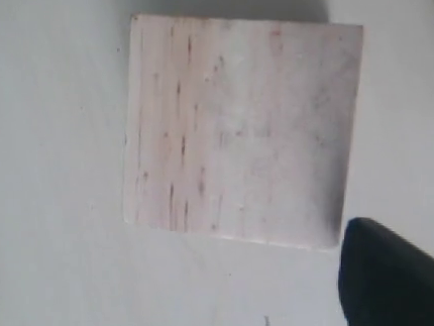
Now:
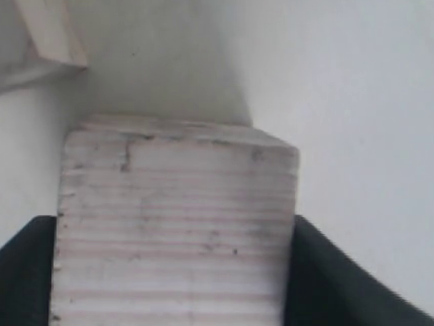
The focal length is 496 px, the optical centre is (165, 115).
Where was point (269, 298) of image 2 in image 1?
moved
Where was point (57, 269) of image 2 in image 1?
moved
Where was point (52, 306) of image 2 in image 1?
moved
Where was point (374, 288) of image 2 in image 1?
on the gripper
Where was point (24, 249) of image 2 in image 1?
on the gripper
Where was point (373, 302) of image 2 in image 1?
on the gripper
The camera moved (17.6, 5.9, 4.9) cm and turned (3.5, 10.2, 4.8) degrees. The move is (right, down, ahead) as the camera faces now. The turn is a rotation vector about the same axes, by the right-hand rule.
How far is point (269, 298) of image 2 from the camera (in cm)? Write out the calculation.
Match in image 1: it moved, so can't triangulate
Depth by eye ≈ 8.9 cm
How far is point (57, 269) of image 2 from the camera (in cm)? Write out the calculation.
Match in image 1: it moved, so can't triangulate
Depth by eye ≈ 8.8 cm
